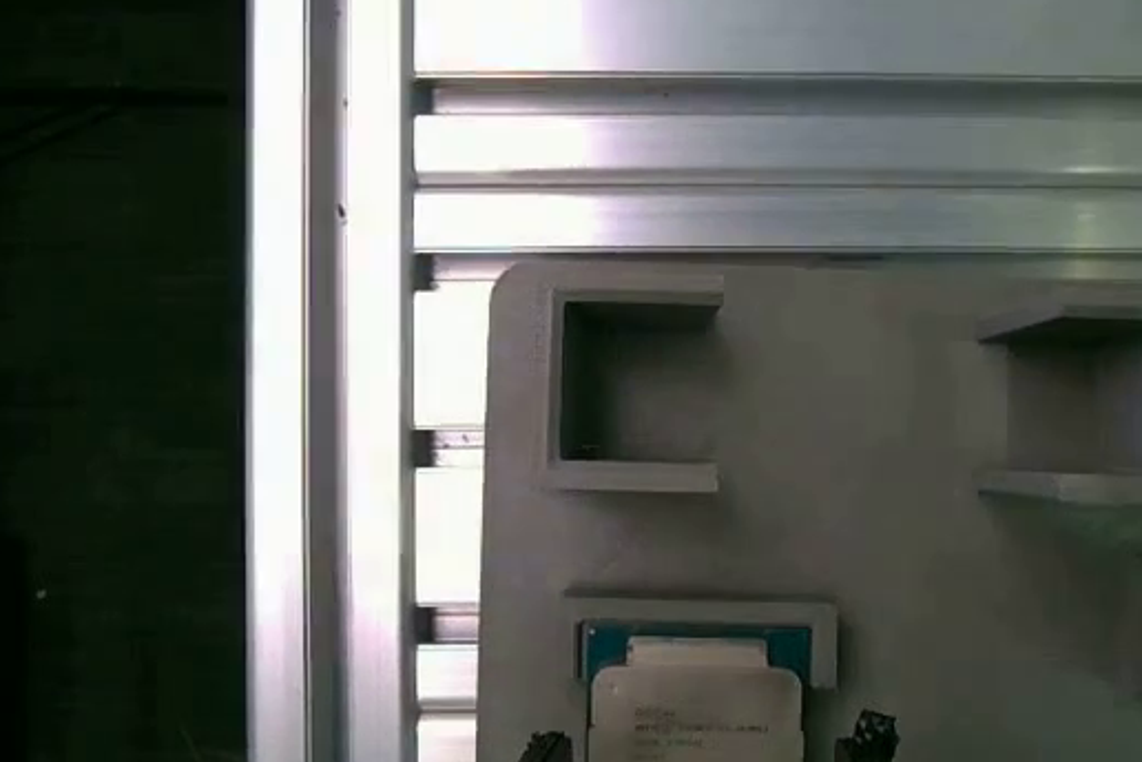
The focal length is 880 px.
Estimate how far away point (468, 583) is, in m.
0.198
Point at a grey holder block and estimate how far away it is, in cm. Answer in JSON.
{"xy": [1123, 379], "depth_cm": 18.3}
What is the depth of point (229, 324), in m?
1.023
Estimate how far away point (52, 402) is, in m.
1.027
